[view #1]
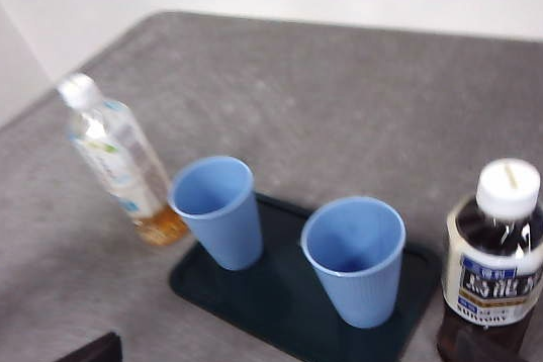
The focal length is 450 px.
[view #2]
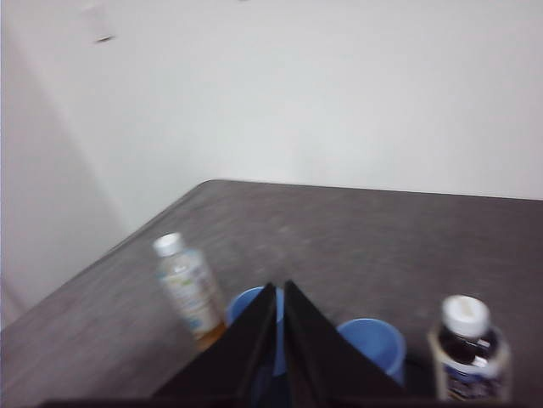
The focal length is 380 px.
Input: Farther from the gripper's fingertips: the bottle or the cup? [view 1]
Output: the bottle
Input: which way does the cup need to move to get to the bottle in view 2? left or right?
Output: right
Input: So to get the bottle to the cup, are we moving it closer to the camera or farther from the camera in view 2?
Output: farther
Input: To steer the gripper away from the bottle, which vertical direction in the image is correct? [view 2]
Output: up
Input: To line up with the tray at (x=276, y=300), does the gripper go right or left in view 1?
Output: left
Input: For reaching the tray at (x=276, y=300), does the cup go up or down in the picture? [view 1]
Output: down
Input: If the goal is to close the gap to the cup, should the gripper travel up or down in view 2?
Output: down
